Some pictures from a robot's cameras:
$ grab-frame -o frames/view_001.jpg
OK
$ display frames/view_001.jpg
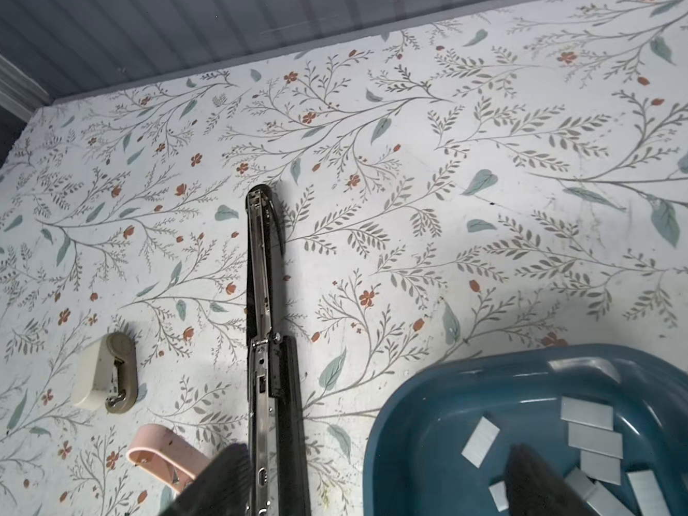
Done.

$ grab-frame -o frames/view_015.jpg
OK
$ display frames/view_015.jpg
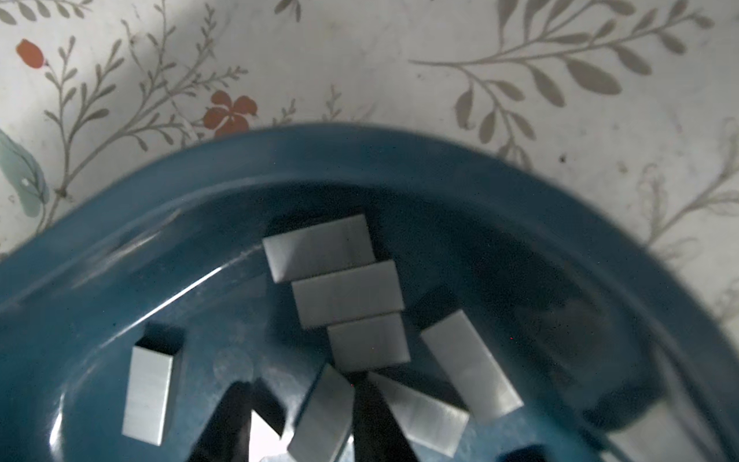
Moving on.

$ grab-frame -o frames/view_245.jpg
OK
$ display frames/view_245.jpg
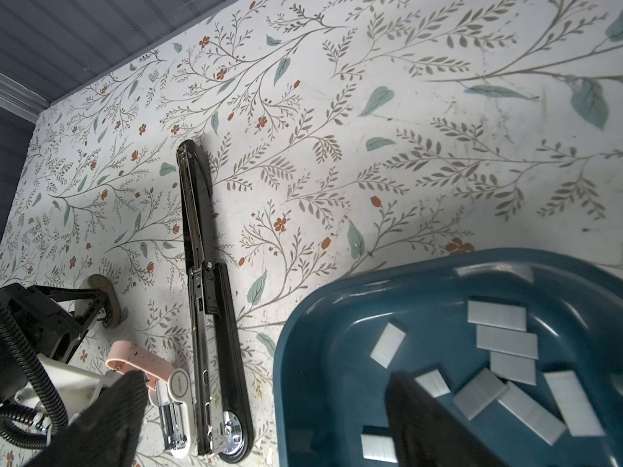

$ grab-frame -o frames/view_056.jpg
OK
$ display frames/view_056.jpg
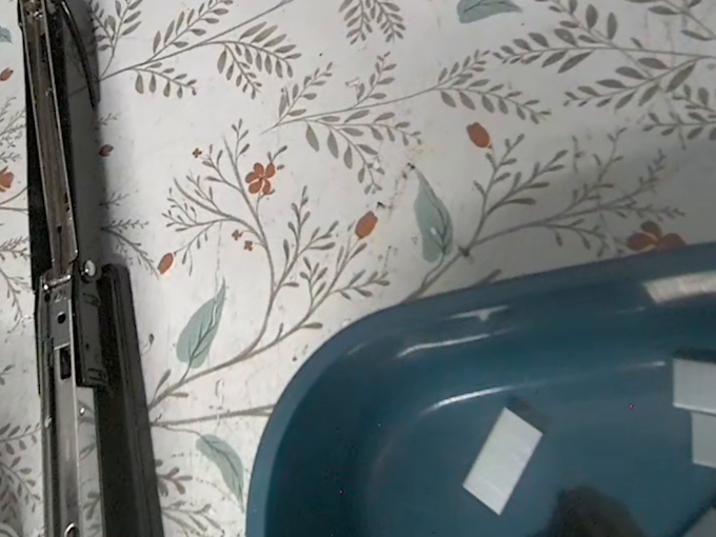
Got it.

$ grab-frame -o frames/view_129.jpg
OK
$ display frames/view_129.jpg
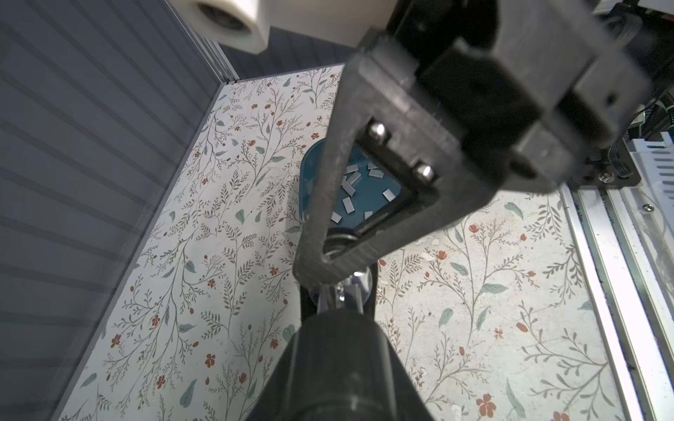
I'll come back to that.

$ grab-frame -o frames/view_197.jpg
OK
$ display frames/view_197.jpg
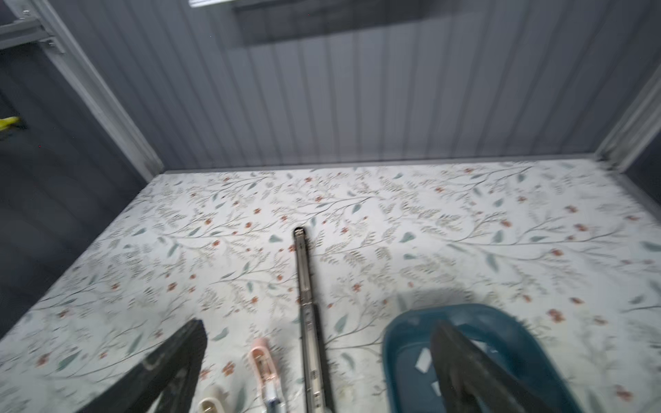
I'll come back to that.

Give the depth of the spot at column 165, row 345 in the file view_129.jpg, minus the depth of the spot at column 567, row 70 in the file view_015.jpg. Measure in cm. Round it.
26 centimetres.
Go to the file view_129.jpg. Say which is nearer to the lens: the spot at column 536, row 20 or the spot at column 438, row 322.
The spot at column 536, row 20.
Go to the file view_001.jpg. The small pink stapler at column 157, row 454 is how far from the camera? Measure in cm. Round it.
About 24 centimetres.
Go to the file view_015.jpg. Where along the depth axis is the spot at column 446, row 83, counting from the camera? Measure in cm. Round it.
About 10 centimetres.
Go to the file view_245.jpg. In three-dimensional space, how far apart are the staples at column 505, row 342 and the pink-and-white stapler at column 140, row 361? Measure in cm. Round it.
About 26 centimetres.
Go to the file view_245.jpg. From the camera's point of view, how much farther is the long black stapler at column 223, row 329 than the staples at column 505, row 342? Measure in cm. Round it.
About 6 centimetres.
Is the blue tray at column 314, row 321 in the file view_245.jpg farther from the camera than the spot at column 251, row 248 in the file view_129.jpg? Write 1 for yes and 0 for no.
0
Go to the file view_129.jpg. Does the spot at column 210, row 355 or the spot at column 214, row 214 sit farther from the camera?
The spot at column 214, row 214.
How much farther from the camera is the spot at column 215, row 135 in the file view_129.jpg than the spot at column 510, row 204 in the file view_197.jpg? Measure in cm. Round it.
14 centimetres.
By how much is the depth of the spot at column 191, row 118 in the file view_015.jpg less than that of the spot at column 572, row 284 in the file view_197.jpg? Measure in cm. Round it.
23 centimetres.
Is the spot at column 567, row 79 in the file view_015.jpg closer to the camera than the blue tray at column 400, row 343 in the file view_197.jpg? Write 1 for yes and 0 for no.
1
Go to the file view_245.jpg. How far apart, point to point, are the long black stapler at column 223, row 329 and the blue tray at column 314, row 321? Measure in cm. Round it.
About 11 centimetres.
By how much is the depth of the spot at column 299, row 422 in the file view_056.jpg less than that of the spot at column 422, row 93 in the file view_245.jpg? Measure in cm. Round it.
5 centimetres.
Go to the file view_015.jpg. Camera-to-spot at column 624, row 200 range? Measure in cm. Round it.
About 11 centimetres.
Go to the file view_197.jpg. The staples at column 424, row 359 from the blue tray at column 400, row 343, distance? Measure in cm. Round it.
About 3 centimetres.
